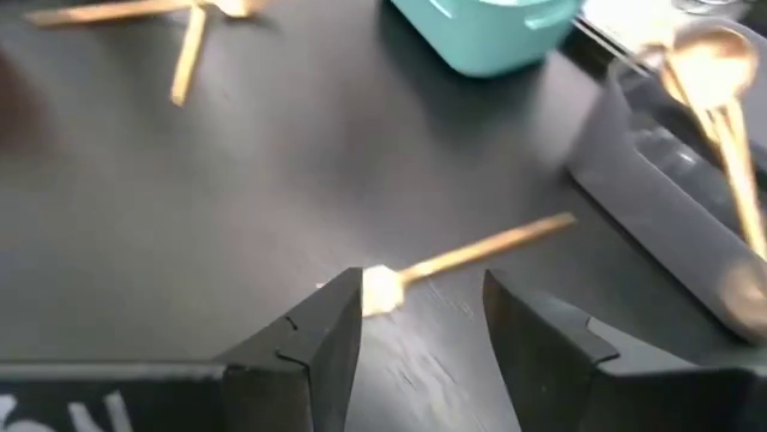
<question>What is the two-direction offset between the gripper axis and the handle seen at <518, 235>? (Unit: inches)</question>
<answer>right 3 in and down 2 in</answer>
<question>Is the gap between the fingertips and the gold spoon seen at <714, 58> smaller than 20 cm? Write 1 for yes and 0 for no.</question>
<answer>0</answer>
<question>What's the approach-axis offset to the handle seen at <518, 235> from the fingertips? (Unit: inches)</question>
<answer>6 in</answer>
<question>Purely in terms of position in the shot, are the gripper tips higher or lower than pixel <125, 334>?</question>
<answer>higher</answer>
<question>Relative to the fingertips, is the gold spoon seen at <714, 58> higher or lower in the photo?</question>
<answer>higher</answer>
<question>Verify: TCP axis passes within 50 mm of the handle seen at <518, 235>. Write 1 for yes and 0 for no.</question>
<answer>0</answer>
